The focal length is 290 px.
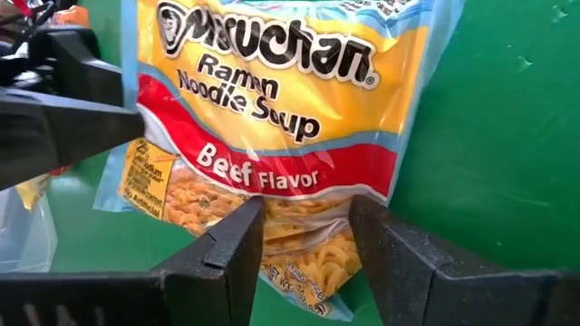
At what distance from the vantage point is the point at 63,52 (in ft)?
0.53

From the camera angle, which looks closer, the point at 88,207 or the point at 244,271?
the point at 244,271

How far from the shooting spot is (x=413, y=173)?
9.0 cm

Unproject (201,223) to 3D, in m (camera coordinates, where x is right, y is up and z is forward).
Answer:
(-0.035, -0.025, 0.120)

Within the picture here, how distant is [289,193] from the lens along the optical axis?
0.338ft

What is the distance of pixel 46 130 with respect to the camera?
0.12 m

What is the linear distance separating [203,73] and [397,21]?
0.226ft

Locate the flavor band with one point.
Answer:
(303,218)

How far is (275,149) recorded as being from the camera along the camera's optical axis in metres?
0.10

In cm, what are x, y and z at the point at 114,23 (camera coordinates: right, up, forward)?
(-10.8, 8.8, 18.2)

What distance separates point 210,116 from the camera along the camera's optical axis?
0.372 feet

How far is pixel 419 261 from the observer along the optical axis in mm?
64

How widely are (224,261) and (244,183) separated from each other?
0.163ft

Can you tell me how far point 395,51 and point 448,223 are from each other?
0.169 ft

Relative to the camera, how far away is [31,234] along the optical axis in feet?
0.92

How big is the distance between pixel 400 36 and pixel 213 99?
0.07 metres

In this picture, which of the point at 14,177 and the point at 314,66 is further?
the point at 14,177

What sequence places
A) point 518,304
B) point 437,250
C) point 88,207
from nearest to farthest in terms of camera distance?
1. point 518,304
2. point 437,250
3. point 88,207
